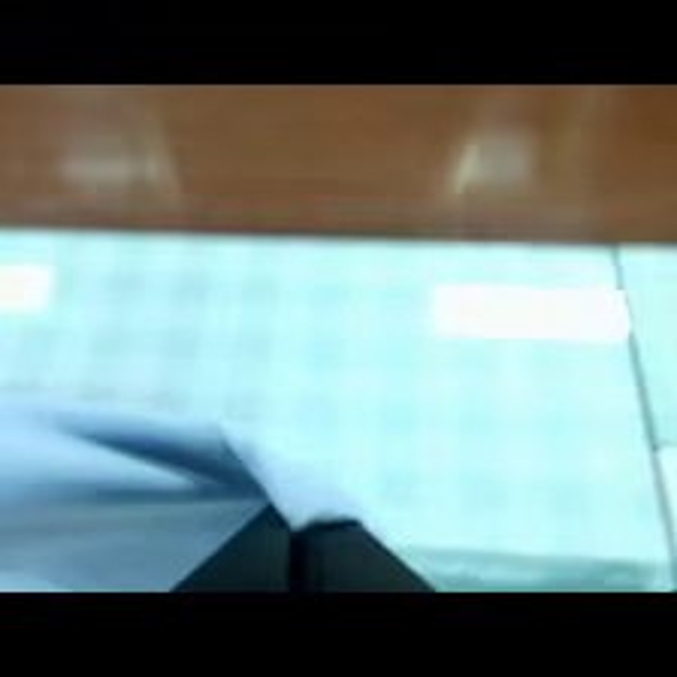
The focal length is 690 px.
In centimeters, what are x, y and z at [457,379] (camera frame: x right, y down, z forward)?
(16.9, 0.3, 71.4)

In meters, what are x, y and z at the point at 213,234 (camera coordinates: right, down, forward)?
(-0.097, -0.171, 0.833)

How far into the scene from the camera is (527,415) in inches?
27.17

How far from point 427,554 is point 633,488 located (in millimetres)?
202

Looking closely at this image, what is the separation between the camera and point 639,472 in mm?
649

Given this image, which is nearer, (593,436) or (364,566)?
(364,566)

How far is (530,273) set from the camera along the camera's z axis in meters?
0.777

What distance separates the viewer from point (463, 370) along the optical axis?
0.720 meters

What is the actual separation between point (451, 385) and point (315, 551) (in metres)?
0.575

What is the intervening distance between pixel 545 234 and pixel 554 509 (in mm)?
335

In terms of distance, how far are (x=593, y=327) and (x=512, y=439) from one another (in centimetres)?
16.4

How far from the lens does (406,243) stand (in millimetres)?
810

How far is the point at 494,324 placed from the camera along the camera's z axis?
29.48 inches

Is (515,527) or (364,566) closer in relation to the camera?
(364,566)

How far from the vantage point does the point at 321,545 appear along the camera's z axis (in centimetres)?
15.7

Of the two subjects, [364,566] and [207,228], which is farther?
[207,228]

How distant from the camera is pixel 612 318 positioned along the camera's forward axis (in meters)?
0.740

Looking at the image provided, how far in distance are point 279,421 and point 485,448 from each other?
20.5cm

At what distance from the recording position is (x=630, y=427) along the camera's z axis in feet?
2.214

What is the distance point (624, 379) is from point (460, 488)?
20.9 centimetres

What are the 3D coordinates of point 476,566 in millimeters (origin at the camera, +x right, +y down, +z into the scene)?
(162, 169, 616)
